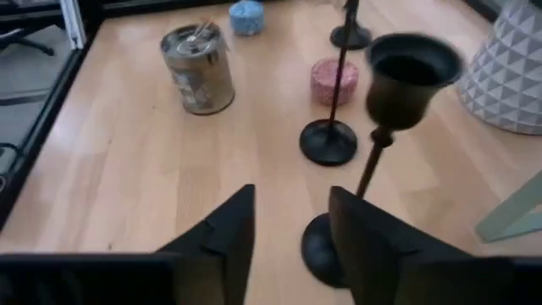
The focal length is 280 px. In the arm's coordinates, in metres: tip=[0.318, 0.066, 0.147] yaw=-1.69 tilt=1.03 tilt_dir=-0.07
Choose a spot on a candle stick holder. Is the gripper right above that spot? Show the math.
Candle stick holder: at (415, 63)
Going straight down, the gripper lands at: (297, 291)
Error right in the picture ≈ 0.048 m
Error up in the picture ≈ 0.037 m
Picture right, in the arm's axes = (cos(yaw), sin(yaw)) = (cos(-1.69), sin(-1.69)) = (-0.119, -0.993)
Picture up, in the arm's axes = (-sin(yaw), cos(yaw)) = (0.993, -0.119)
Move = error right × picture right + error up × picture up = 0.048 × (-0.119, -0.993) + 0.037 × (0.993, -0.119) = (0.031, -0.052) m
Target = tip + move = (0.318, 0.066) + (0.031, -0.052) = (0.349, 0.014) m
Length of the move = √(0.031² + (-0.052)²) = 0.061 m
Lined up (within 0.02 m)? 0.061 ≥ 0.02, so no
